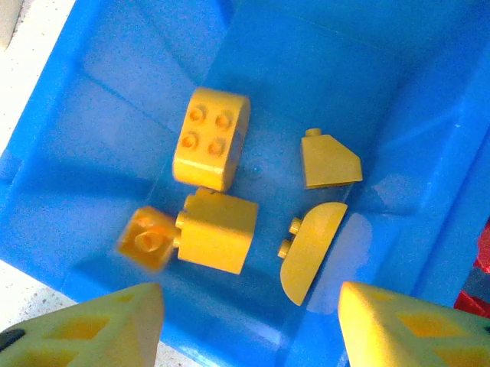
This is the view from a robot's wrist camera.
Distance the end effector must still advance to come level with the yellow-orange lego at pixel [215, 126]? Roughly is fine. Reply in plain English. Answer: About 4 inches, forward only.
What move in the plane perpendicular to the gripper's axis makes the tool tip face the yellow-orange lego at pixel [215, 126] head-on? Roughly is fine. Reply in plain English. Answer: The offset is 1 inch to the left and 1 inch up.
